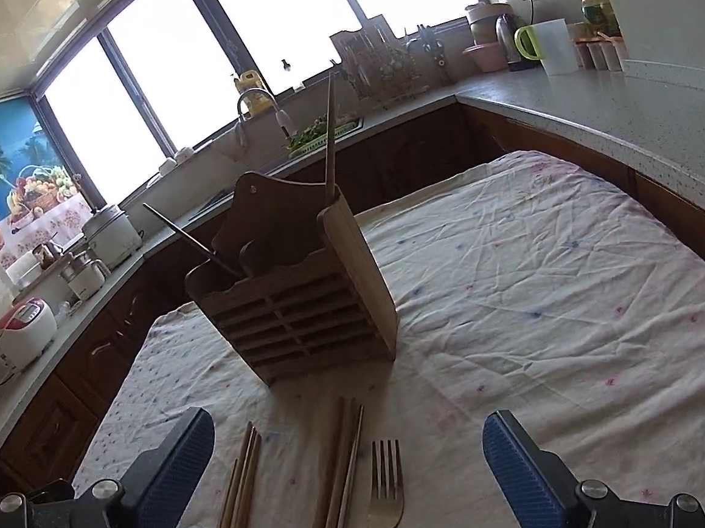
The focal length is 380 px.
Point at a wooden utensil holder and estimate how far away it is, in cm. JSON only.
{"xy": [312, 304], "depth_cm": 30.0}
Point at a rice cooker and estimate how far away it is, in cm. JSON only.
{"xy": [28, 334], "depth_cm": 99.8}
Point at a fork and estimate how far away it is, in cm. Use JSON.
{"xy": [386, 504], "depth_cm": 21.3}
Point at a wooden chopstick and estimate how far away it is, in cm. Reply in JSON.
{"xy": [319, 524], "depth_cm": 21.9}
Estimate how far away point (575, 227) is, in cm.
33.1
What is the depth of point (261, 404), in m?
0.35
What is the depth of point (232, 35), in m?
1.55
